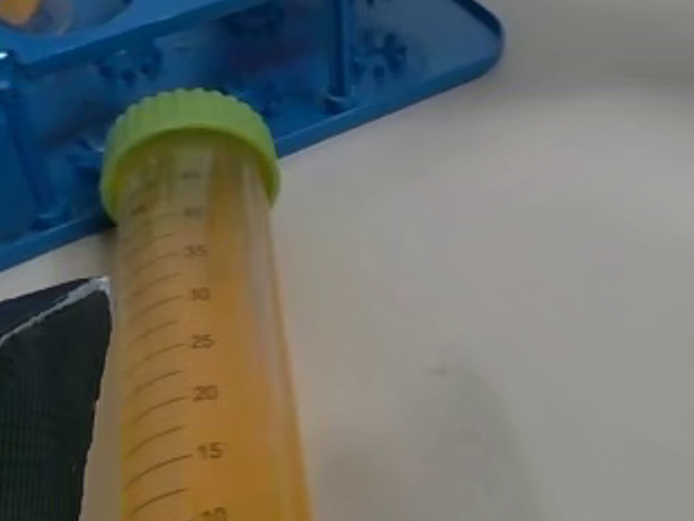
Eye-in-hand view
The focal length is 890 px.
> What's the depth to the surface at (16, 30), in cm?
Around 18.3 cm.
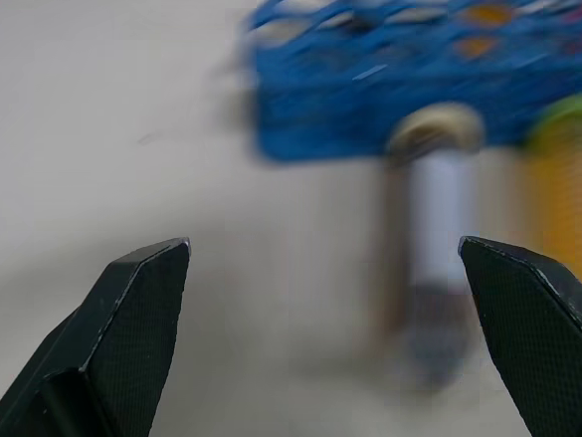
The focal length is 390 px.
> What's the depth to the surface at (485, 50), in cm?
Around 17.8 cm.
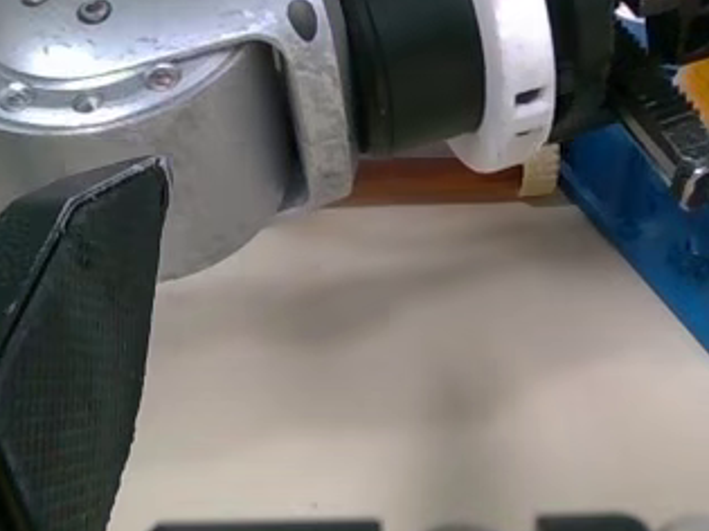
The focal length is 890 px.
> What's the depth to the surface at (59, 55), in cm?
Around 13.2 cm.
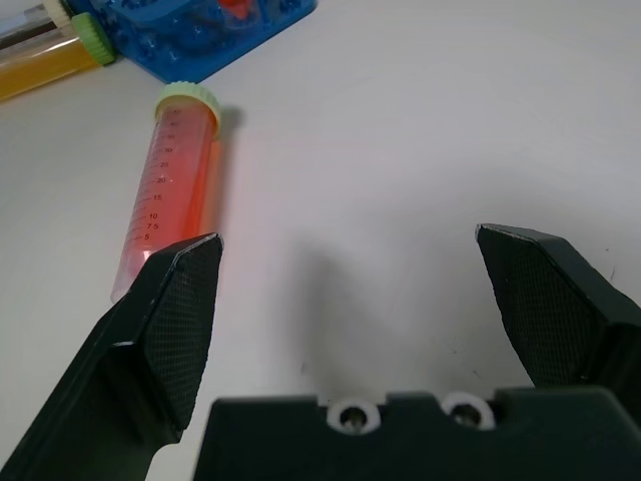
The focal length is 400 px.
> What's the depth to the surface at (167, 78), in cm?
Around 24.9 cm.
